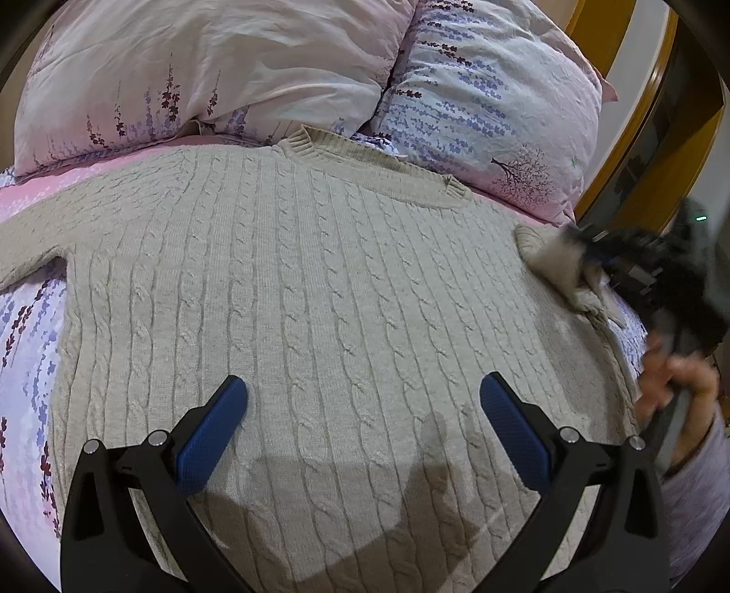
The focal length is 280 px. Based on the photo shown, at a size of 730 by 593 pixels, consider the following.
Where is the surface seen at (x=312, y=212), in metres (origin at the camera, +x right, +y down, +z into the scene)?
(-0.038, -0.061, 0.199)

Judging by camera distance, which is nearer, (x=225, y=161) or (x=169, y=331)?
(x=169, y=331)

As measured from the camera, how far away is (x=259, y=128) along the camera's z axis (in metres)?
0.241

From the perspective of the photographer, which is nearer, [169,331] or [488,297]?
[169,331]

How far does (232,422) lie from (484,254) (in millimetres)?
237

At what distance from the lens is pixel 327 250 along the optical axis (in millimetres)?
178

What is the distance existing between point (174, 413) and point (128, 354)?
40mm

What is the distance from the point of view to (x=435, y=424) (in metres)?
0.124

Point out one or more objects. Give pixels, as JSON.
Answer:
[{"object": "beige cable-knit sweater", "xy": [297, 283]}, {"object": "bedsheet", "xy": [28, 329]}]

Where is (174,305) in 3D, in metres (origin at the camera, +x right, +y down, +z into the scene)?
(-0.094, 0.005, 0.117)

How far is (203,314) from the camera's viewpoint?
12.1 centimetres

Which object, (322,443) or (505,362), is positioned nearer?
(322,443)

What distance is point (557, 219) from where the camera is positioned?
0.422 meters

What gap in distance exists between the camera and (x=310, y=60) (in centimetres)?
20.3

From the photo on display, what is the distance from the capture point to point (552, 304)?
23.3 centimetres

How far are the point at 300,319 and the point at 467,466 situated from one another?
11.2 cm

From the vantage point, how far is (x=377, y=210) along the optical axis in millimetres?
227

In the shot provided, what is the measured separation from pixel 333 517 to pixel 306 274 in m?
0.126
